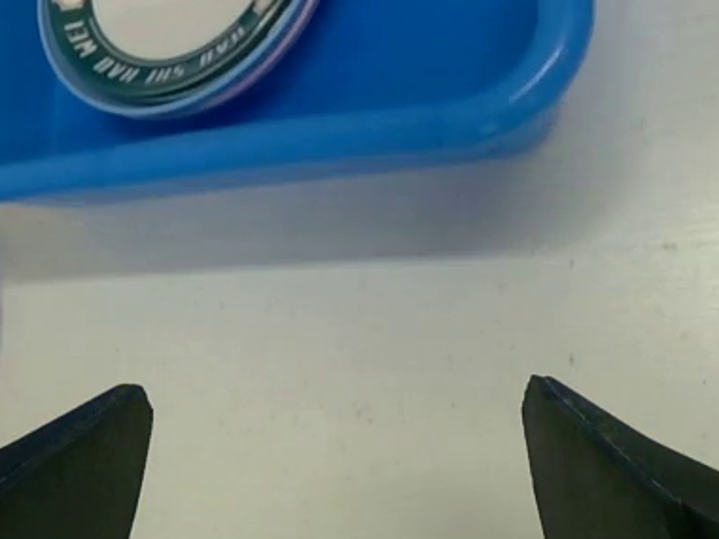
**Report the depth difference of the spot at (176, 152) with respect to the spot at (595, 513). [centimeters] Leave out the unit.**
18.9

**How far away from the viewer does the spot at (449, 278) sit in centimeters? Leave out the unit.**
37.2

**Does the spot at (426, 280) or the spot at (687, 403) sit farther from the camera?**
spot at (426, 280)

**Which one is closer up, the spot at (212, 468) or the spot at (627, 137)?**
spot at (627, 137)

**How far is the spot at (595, 513) to the spot at (449, 278) in centimeters? Leave out the unit.**
27.0

